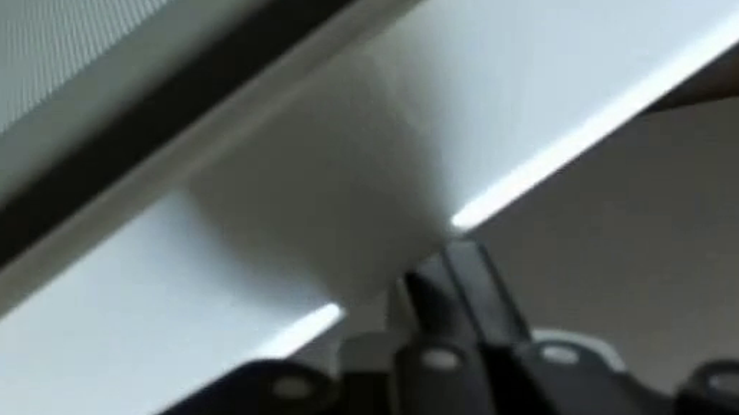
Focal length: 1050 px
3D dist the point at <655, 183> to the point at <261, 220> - 113.3 cm
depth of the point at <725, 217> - 115.9 cm
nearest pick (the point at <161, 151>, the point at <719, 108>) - The point at <161, 151>
